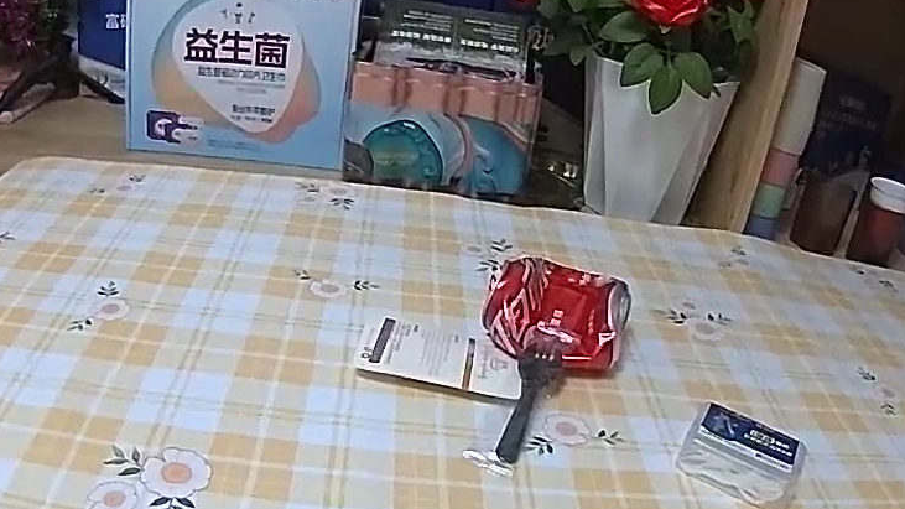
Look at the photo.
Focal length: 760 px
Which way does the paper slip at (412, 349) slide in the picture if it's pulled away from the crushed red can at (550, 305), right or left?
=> Left
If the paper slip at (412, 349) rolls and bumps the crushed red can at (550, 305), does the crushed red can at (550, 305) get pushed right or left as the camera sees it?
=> Right
